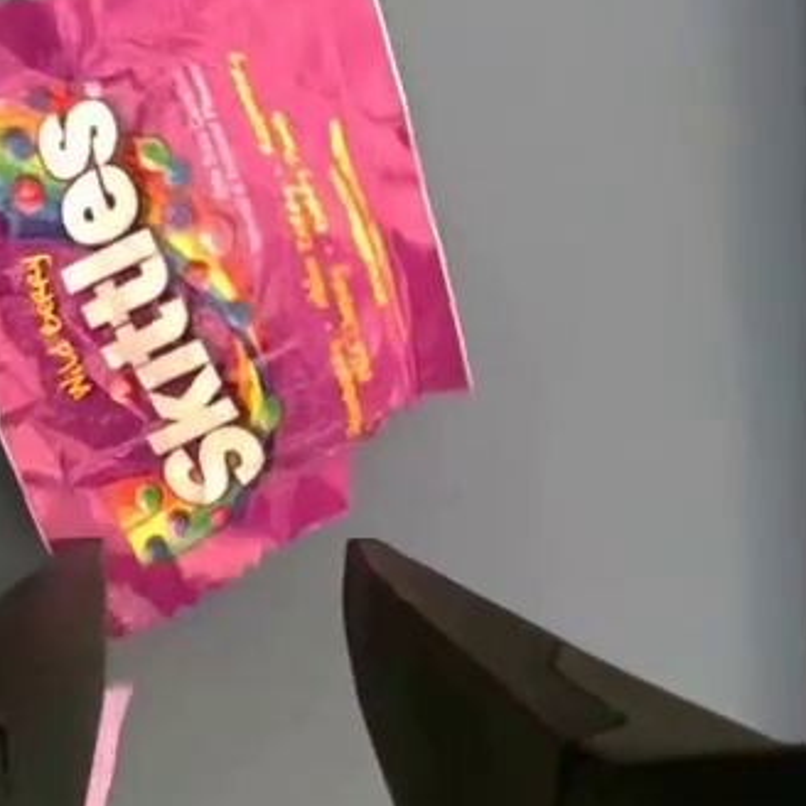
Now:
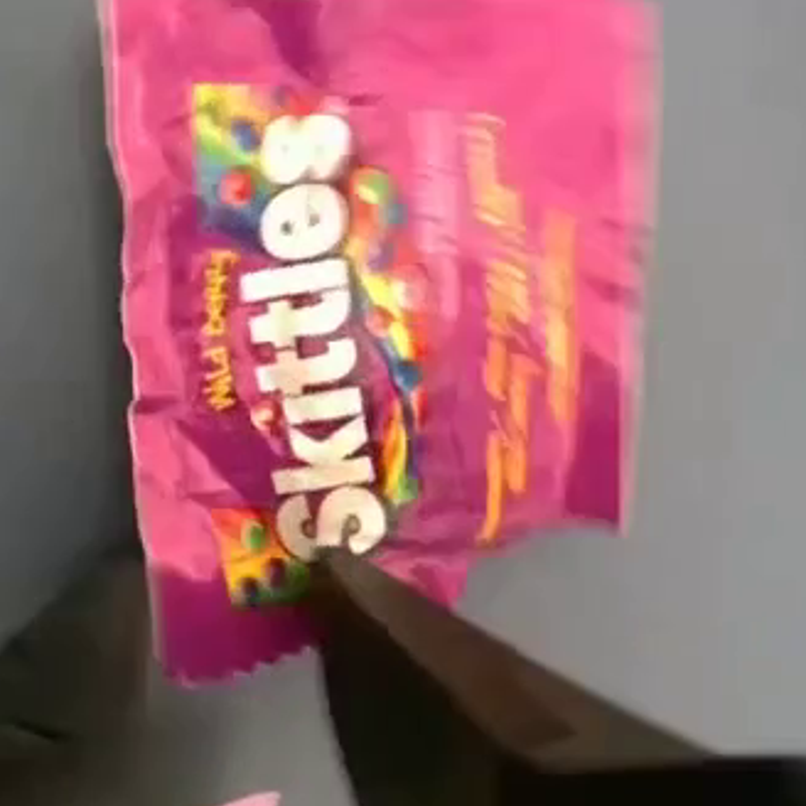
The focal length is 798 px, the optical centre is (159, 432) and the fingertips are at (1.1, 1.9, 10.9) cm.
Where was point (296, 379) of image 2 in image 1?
[140, 349]
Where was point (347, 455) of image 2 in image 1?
[208, 401]
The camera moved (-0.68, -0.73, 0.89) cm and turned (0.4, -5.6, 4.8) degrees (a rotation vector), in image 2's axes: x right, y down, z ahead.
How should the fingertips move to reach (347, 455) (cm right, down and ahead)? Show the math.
In image 1: (208, 401)
Lens distortion: small
Without the rotation = (208, 401) rotated by (-0.4, 5.6, -4.8) degrees = (284, 399)
Shift in x = 284 − 347 = -63 px
Pixels from centre = 284 − 159 = 125 px
Depth = (focal length × move right − pixels from centre × move ahead) ÷ shift = (798 × (-0.68) − 125 × 0.89) ÷ (-63) = (-542.64 − 111.25) ÷ (-63) = -653.89 ÷ (-63) = 10.4 cm
Right of the camera = (x − centre x) × depth ÷ focal length = (347 − 159) × 10.4 ÷ 798 = 2.5 cm
Down from the camera = (y − centre y) × depth ÷ focal length = (455 − 432) × 10.4 ÷ 798 = 0.3 cm
From the fingertips = (right, down, depth) − fingertips = (2.5, 0.3, 10.4) − (1.1, 1.9, 10.9) = (1.4, -1.6, -0.5) cm
Between the fingers? maybe
